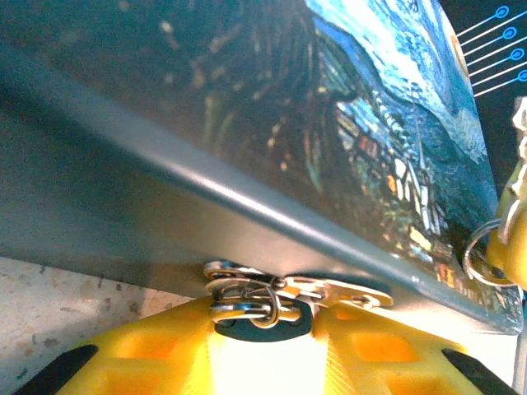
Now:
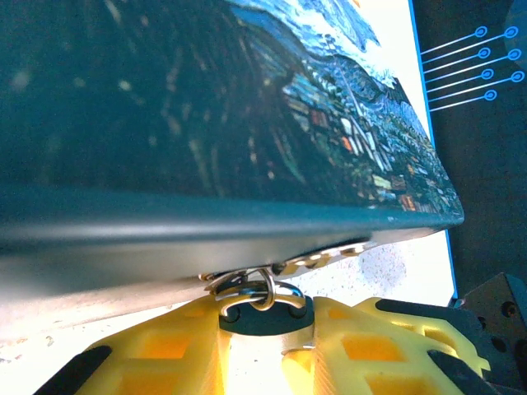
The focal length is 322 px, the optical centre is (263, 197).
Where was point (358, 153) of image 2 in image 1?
moved
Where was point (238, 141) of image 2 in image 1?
moved
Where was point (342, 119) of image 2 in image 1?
moved
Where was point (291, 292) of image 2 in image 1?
moved
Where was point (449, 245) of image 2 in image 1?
hidden
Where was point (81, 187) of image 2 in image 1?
moved
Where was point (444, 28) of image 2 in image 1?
[459, 16]
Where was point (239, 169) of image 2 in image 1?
moved
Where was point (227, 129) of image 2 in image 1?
moved
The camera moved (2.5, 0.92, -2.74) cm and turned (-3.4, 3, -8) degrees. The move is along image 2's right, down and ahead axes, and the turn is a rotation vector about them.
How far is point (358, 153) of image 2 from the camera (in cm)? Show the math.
Match in image 1: it moved, so can't triangulate
Depth ≈ 8.1 cm
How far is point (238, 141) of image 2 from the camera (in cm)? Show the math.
Match in image 1: it moved, so can't triangulate
Depth ≈ 5.2 cm
